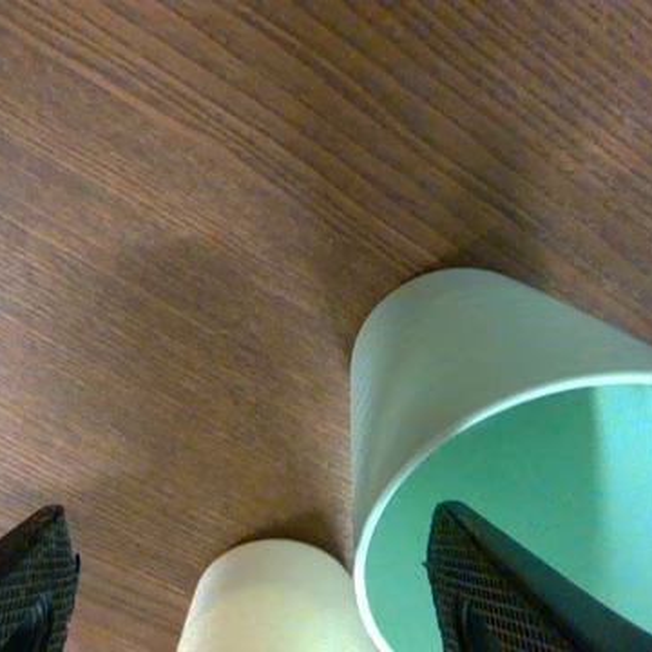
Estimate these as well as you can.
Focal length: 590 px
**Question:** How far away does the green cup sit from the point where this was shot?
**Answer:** 6.5 inches

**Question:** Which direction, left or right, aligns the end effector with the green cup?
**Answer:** right

